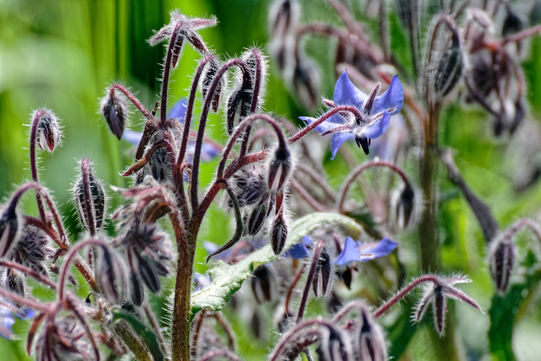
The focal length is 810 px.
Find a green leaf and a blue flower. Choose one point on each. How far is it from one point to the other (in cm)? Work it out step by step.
Green leaf: at (261, 256), depth ≈ 21.7 cm
Blue flower: at (368, 111), depth ≈ 20.3 cm
Gap in the image plane ≈ 4.6 cm
Depth gap = 21.7 − 20.3 = 1.4 cm
Straight-line distance = √(gap in the image plane² + depth gap²) = √(4.6² + 1.4²) = 4.8 cm
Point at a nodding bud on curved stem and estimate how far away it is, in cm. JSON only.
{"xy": [89, 199], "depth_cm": 19.8}
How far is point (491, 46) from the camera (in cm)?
29.1
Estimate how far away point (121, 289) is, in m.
0.174
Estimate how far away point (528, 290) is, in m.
0.278
